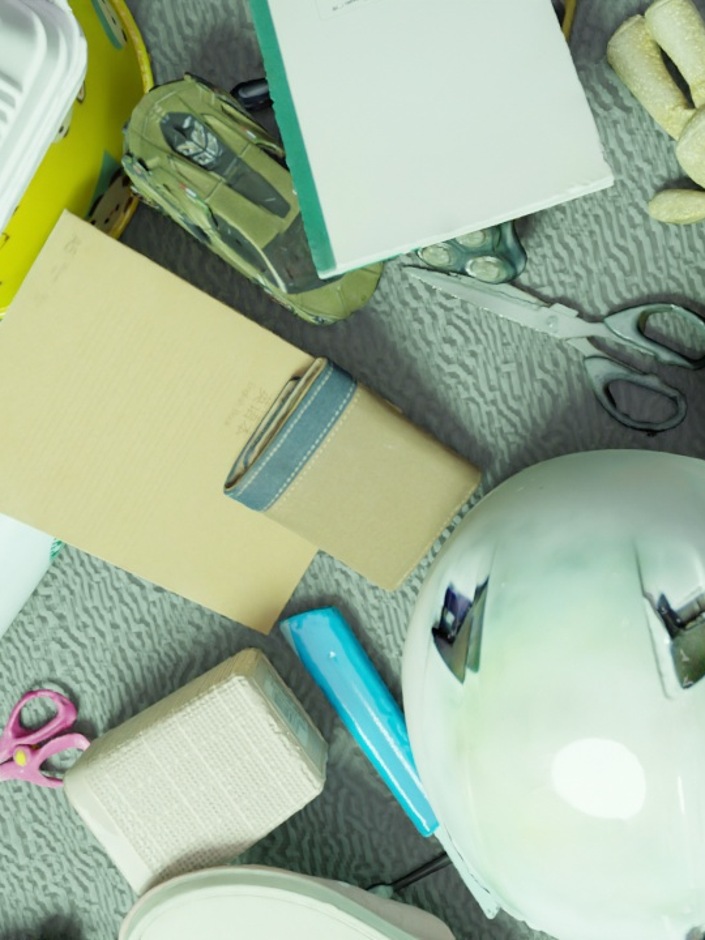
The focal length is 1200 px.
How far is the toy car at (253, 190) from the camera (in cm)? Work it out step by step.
Edge pixels: (134, 108), (375, 291)
True size across the view ≈ 15.9 cm
Size in the image = √((375 - 134)² + (291 - 108)²) = 303 px
Distance from the camera = focal length · true size / size in the image = 1200 · 15.9 / 303 = 63.0 cm
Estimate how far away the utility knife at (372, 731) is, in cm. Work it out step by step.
Edge pixels: (299, 613), (439, 831)
True size across the view ≈ 14.5 cm
Size in the image = √((439 - 299)² + (831 - 613)²) = 259 px
Distance from the camera = focal length · true size / size in the image = 1200 · 14.5 / 259 = 67.2 cm
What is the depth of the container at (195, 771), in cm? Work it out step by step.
Edge pixels: (97, 841), (302, 706)
True size across the view ≈ 13.3 cm
Size in the image = √((302 - 97)² + (841 - 706)²) = 245 px
Distance from the camera = focal length · true size / size in the image = 1200 · 13.3 / 245 = 65.1 cm
